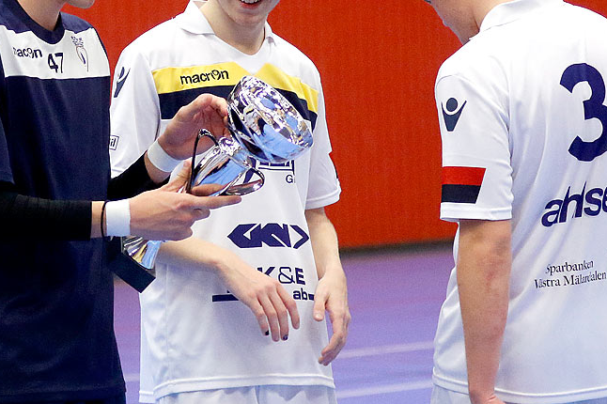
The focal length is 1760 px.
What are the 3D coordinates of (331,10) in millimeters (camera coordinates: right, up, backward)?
(248, 1712, -15784)

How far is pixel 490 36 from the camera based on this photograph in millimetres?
4086

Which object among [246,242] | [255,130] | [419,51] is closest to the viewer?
[255,130]

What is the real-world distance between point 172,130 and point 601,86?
1.00 m

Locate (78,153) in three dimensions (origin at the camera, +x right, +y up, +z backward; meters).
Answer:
(-0.49, 0.10, -3.80)

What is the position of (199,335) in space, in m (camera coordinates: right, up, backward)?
(-0.26, -0.33, -4.35)

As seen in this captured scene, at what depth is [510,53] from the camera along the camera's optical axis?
13.2ft

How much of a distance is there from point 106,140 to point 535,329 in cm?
108

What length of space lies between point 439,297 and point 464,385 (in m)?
9.07

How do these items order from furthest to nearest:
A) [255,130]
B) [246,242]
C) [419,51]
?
[419,51] → [246,242] → [255,130]

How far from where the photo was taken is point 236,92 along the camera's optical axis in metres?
3.76

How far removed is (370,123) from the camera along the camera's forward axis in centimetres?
1609

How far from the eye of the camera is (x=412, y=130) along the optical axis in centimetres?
1639

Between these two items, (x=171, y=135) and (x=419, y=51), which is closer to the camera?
(x=171, y=135)

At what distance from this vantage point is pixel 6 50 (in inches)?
145

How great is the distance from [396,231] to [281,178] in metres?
11.9

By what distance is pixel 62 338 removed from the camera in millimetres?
3709

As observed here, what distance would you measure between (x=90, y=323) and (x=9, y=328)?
0.61ft

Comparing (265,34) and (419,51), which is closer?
(265,34)

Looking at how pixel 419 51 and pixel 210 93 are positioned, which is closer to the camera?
pixel 210 93

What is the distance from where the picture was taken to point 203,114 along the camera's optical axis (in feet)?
12.4

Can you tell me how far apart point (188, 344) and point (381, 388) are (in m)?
5.36

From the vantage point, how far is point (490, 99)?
3.99 meters
